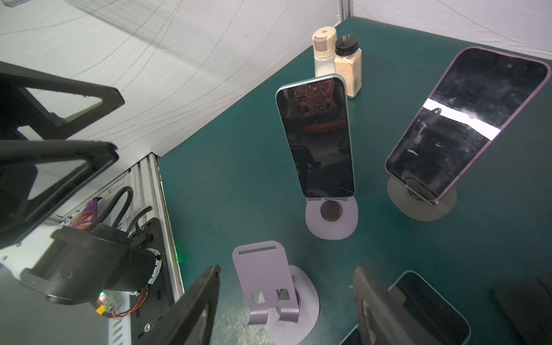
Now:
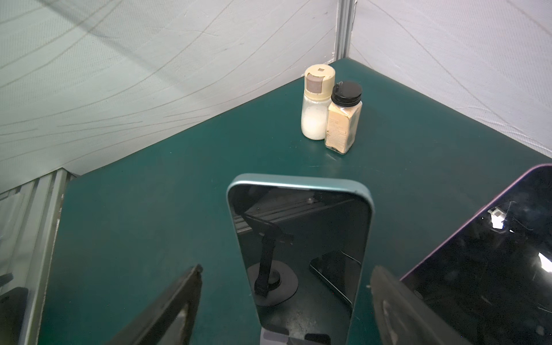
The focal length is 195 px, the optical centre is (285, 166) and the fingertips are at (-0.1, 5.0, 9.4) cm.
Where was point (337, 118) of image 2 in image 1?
[342, 67]
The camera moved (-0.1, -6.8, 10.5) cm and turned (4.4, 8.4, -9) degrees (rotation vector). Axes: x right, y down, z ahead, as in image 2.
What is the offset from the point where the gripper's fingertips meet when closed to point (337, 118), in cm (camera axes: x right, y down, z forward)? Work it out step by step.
In image 1: (342, 67)
Lens distortion: small, but non-square pixels can throw off triangulation
Depth ≈ 30.1 cm
Right of the camera ≈ 8.0 cm
Down from the camera ≈ -6.9 cm
Offset = (right, down, depth) - fingertips = (8.0, -6.9, 30.1) - (-0.1, 5.0, 9.4) = (8.1, -11.9, 20.7) cm
Is that point where the fingertips would close? no
